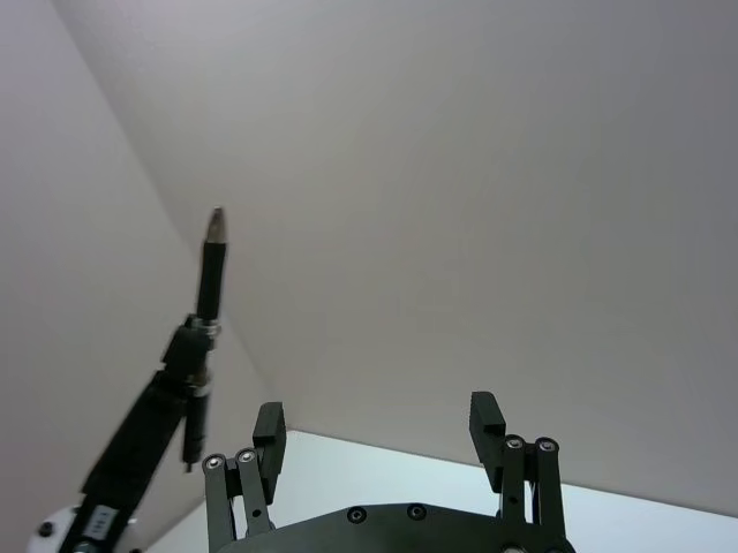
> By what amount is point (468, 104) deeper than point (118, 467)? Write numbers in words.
twelve centimetres
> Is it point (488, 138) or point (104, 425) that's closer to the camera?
point (488, 138)
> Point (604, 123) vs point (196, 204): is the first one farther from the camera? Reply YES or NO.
NO
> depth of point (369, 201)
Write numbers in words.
forty-seven centimetres
